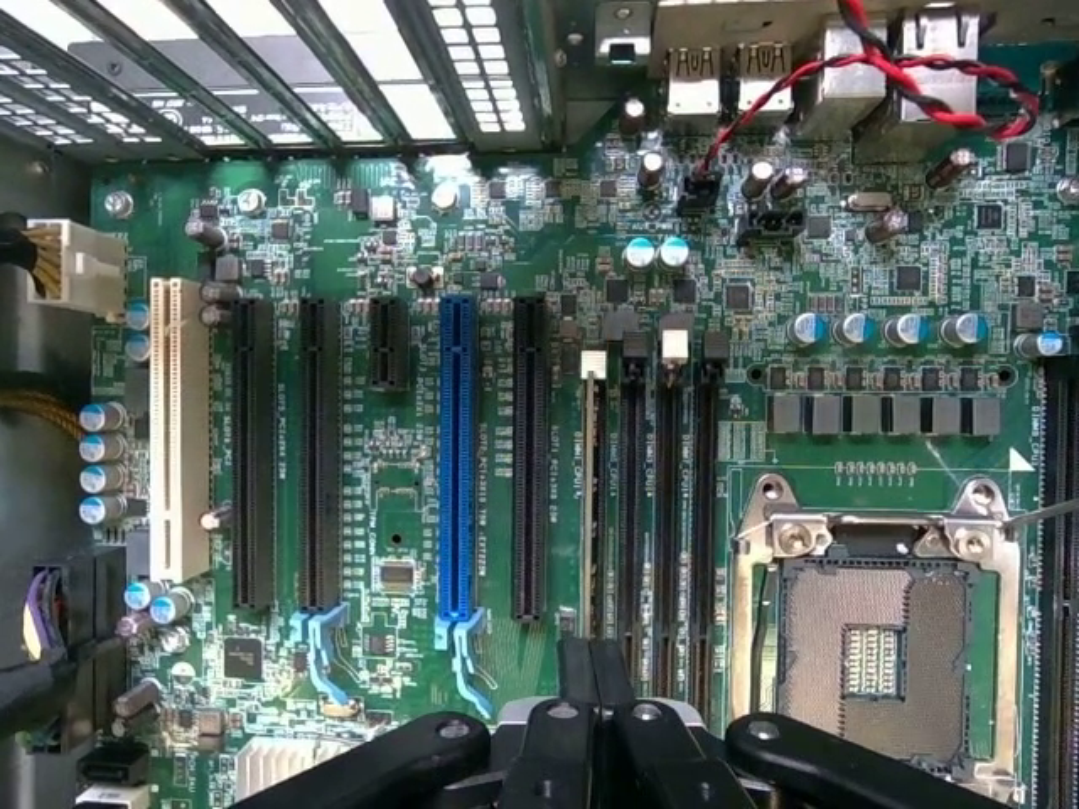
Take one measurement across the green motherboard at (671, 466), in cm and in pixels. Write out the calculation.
Actual span ≈ 23.7 cm
Edge pixels: (209, 468), (1040, 465)
Span in pixels = √((1040 - 209)² + (468 - 465)²) = 831 px
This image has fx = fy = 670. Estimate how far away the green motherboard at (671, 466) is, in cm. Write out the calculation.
Distance = focal length × actual span / span in pixels = 670 × 23.7 / 831 = 19.1 cm
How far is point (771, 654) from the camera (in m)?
0.185
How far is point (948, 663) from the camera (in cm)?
18.0
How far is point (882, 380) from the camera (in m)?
0.182
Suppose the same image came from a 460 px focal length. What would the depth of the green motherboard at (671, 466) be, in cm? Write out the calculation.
Distance = focal length × actual span / span in pixels = 460 × 23.7 / 831 = 13.1 cm
